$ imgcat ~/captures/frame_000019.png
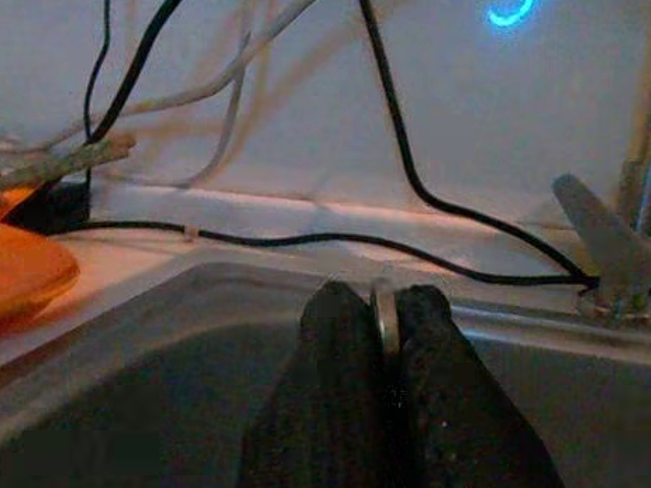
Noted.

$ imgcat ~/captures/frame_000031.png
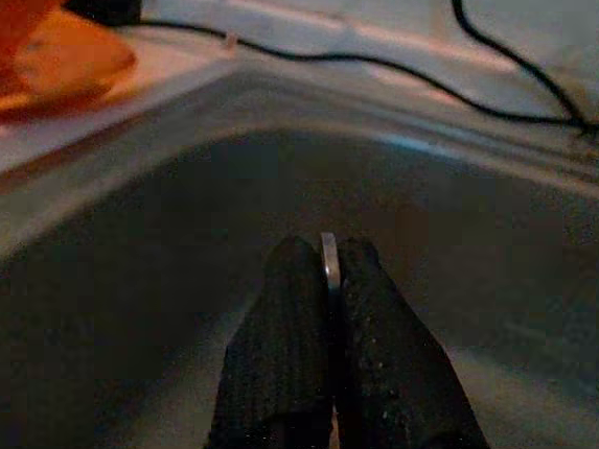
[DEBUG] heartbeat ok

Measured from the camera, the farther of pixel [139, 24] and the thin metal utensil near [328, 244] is pixel [139, 24].
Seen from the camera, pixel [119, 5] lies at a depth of 36.4 centimetres.
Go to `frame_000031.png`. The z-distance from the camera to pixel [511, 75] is 30.6 centimetres.
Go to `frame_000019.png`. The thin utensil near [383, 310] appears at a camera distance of 8.5 centimetres.
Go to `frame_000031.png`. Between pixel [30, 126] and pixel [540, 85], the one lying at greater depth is pixel [540, 85].
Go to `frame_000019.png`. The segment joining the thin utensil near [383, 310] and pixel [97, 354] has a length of 21.4 centimetres.
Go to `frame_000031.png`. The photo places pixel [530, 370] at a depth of 32.7 centimetres.
